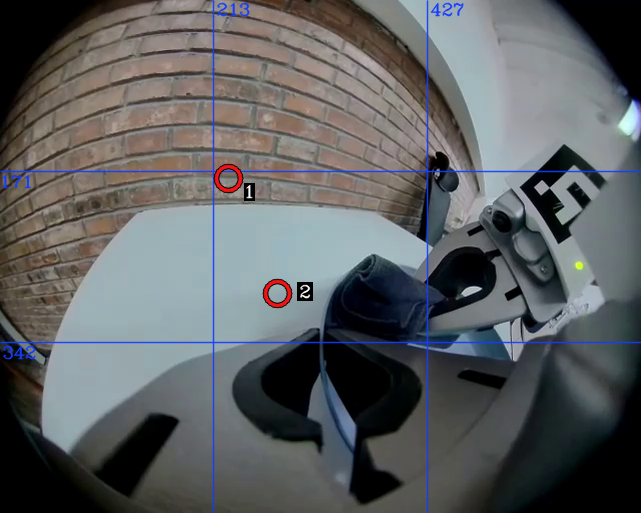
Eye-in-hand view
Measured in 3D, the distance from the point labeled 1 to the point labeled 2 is 32.3 cm.
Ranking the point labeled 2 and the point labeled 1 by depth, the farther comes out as the point labeled 1.
